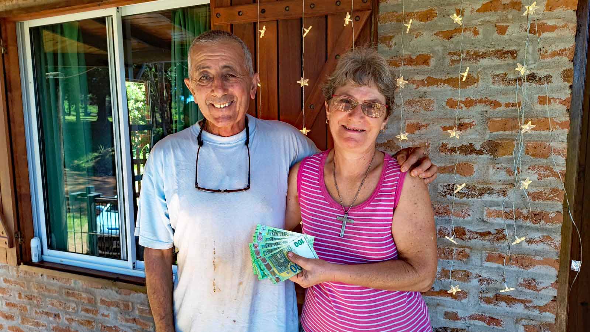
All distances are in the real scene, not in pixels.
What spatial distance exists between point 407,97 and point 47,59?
11.3 ft

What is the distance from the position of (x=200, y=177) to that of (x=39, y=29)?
301cm

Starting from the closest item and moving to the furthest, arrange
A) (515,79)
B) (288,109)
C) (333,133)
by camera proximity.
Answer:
(333,133) → (515,79) → (288,109)

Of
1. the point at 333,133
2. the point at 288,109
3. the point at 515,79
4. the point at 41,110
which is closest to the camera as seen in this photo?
the point at 333,133

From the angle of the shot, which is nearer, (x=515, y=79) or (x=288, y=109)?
(x=515, y=79)

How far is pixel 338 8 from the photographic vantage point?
207cm

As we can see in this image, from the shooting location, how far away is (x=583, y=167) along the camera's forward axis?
6.34ft

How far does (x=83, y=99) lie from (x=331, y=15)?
257 cm

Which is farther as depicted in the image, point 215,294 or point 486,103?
point 486,103

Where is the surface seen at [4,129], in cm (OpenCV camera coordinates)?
(-272, -34, 315)

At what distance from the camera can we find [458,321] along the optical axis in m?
2.09

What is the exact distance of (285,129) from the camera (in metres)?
1.76

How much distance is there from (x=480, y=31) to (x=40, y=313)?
449 cm

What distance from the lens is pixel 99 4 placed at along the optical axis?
2791 millimetres

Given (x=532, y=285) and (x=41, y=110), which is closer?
(x=532, y=285)

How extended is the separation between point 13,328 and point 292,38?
4.10 m

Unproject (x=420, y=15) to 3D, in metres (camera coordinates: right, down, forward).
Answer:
(0.74, -0.89, 1.99)

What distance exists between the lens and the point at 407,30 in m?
2.01

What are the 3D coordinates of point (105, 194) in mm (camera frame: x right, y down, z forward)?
(-1862, 283, 3301)

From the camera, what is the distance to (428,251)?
4.63ft

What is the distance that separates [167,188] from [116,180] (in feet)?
6.39

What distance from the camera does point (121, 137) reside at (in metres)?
3.10

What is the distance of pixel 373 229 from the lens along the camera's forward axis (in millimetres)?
1436
